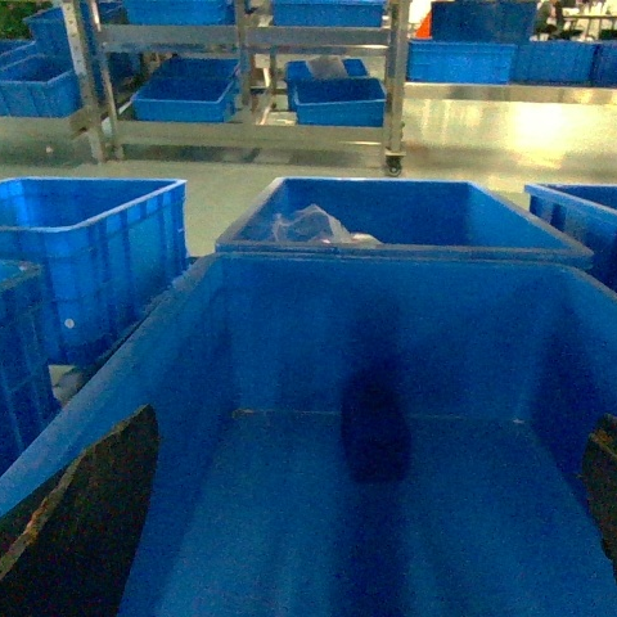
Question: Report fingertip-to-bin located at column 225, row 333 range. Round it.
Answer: 38 cm.

